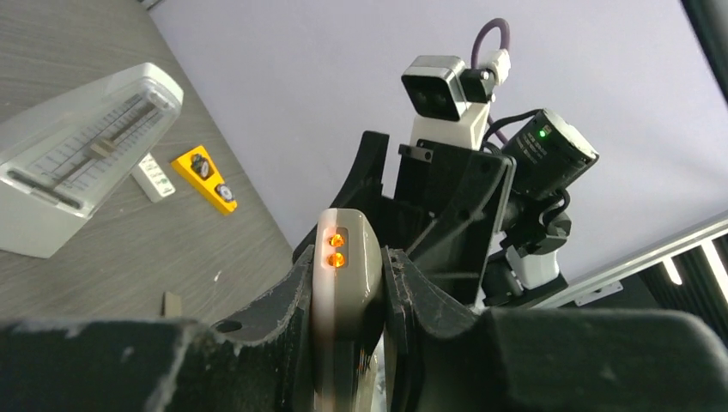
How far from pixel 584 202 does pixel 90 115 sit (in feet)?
2.80

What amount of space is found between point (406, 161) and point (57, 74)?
1.590 feet

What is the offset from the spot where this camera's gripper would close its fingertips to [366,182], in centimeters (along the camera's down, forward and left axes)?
(-3.7, 13.7, -0.5)

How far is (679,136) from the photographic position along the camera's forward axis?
745mm

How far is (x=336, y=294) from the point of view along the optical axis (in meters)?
0.10

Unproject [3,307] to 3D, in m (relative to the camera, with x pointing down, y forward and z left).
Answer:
(0.083, 0.301, 0.296)

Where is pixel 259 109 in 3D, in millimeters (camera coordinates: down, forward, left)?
(-220, 832, 235)

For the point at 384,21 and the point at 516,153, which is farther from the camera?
the point at 384,21

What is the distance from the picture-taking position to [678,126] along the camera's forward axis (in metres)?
0.74

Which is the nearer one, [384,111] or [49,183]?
[49,183]

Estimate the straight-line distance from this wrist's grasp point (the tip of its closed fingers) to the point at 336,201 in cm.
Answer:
13.6

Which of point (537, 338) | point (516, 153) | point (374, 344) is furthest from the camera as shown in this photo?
point (516, 153)

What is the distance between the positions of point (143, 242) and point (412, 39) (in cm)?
62.5

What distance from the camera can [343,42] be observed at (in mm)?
785

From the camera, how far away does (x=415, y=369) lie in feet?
0.23

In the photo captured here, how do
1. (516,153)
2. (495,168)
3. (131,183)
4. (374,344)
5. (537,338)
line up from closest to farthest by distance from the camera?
1. (537,338)
2. (374,344)
3. (495,168)
4. (516,153)
5. (131,183)

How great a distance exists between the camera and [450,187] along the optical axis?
0.847 feet

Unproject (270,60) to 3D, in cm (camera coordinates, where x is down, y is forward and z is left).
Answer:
(-32.1, 80.9, 20.4)

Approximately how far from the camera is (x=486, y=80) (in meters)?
0.25

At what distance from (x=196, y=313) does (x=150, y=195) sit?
0.576ft

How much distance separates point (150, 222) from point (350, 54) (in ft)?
1.72

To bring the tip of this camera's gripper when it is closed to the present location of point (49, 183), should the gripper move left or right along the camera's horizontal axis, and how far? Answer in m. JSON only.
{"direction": "left", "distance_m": 0.265}

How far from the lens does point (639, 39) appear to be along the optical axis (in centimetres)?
72.0

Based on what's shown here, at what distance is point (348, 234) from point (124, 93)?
0.27m

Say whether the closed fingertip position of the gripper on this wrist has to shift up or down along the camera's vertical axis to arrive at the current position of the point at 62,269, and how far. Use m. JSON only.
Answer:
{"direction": "down", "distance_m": 0.042}

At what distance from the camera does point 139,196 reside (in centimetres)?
49.7

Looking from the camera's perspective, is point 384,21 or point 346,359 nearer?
point 346,359
